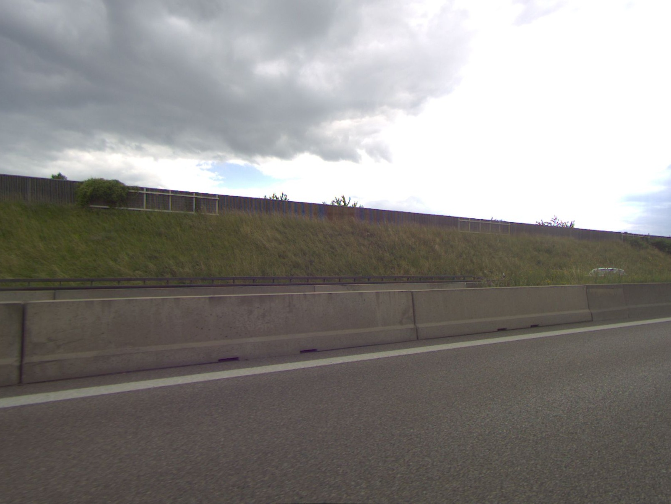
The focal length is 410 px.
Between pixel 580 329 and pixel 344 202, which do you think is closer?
pixel 580 329

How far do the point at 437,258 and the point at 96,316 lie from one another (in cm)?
4054

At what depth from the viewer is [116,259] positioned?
27.6m

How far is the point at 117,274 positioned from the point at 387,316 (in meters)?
24.3

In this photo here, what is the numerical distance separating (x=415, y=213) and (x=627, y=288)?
3913 centimetres

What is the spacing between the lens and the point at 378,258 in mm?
39626

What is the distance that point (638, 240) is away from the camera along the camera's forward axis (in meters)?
77.1

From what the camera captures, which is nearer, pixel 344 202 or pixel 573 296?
pixel 573 296

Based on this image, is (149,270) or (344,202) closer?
(149,270)

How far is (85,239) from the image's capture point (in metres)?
28.5

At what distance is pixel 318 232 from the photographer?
129 feet

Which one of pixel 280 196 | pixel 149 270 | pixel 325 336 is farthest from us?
pixel 280 196

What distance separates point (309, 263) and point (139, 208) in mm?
14691

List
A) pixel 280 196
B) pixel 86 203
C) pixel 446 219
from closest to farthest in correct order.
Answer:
1. pixel 86 203
2. pixel 280 196
3. pixel 446 219

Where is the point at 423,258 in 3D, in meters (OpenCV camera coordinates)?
(8.84, 0.58, 42.08)

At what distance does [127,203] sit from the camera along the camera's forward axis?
3380 cm

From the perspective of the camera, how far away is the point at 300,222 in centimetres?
4032

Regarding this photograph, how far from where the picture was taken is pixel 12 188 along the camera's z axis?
29.8 metres

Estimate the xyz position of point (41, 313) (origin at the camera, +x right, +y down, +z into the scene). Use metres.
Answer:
(-3.47, 0.69, 4.76)

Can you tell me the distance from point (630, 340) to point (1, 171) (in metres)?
37.7

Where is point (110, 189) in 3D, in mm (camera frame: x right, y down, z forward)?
(-18036, -4793, 32613)

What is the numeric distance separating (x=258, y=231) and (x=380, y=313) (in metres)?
29.5

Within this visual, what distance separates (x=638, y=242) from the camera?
76.0 meters
